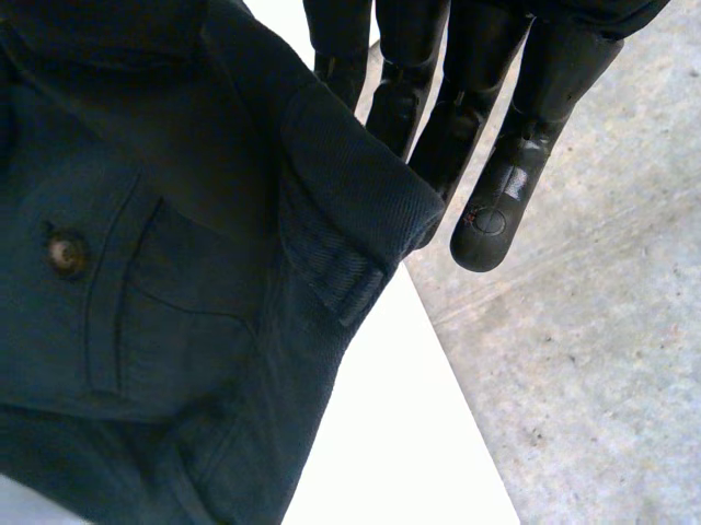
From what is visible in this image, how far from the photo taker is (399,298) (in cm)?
67.5

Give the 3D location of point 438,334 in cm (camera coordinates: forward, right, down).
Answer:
(71.4, 15.2, 12.4)

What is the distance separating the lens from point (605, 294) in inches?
23.27

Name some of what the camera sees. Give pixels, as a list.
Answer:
- brownish button (66,252)

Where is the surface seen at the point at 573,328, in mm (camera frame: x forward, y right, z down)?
(605, 320, 98)

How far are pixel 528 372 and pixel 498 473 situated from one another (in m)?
0.152

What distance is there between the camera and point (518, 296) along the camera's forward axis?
2.151 ft

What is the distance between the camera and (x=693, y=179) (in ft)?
1.829

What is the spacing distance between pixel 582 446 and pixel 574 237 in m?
0.288

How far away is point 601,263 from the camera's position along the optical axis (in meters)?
0.600

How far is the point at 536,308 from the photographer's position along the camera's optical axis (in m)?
0.638

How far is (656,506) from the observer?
520 mm

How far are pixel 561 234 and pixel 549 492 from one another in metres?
0.363

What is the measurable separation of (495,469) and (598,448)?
0.463 feet

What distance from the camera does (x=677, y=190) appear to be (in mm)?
566
